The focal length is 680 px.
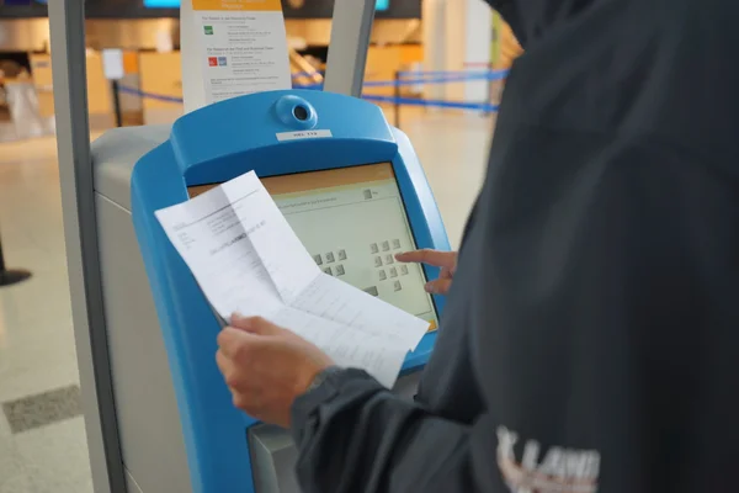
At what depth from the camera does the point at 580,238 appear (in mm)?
388

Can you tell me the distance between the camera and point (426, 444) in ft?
1.71

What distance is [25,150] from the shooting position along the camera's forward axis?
6941mm

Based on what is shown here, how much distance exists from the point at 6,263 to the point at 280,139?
2951 millimetres

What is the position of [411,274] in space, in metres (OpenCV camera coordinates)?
(0.07, 0.05, 1.12)

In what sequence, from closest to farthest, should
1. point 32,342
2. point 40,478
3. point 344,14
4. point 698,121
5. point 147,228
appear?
1. point 698,121
2. point 147,228
3. point 344,14
4. point 40,478
5. point 32,342

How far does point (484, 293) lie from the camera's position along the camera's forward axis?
0.43m

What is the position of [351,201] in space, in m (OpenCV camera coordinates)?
(-0.03, -0.07, 1.10)

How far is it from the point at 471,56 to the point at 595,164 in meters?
10.8

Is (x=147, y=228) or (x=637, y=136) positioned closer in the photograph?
(x=637, y=136)

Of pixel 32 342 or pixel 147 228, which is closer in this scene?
pixel 147 228

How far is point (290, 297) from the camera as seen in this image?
0.85 m

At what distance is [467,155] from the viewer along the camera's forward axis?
6.20m

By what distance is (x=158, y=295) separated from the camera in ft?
2.87

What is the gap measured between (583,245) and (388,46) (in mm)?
12016

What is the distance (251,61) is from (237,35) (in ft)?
0.17

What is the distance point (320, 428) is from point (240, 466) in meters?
0.36

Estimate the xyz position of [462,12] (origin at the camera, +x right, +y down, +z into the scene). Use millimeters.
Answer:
(1481, -3718, 10852)

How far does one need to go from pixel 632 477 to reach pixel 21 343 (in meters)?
2.59

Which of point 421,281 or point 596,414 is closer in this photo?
point 596,414

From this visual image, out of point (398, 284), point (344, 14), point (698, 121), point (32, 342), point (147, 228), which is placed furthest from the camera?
point (32, 342)

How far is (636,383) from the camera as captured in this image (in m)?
0.39

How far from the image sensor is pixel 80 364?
1.24m
